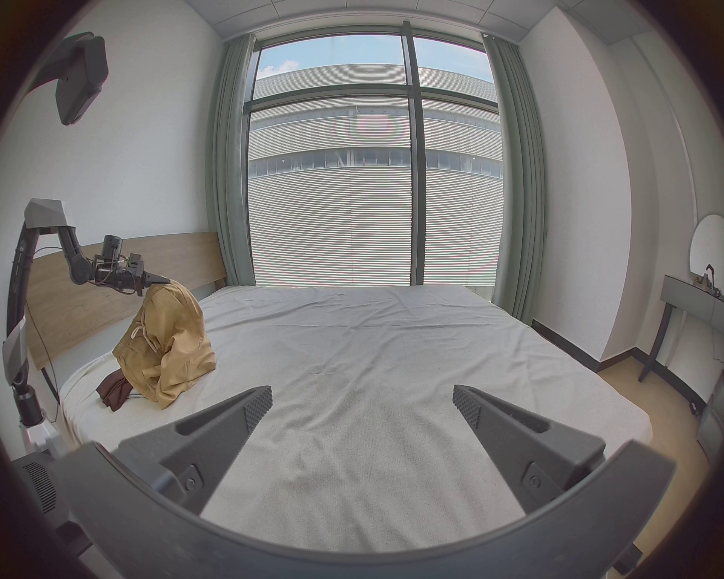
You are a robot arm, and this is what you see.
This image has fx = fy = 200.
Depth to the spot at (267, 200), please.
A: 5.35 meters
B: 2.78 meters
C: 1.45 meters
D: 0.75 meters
C

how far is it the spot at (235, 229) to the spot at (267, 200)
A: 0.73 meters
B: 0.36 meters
B

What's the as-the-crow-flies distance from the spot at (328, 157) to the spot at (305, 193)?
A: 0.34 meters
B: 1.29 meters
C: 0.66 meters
A

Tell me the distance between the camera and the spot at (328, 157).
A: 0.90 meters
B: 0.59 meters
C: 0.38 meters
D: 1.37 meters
D

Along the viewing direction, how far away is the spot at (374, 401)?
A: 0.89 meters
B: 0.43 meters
B

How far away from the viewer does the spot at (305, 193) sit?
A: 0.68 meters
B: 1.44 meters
B

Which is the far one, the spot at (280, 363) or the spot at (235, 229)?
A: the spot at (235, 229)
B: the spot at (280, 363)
A

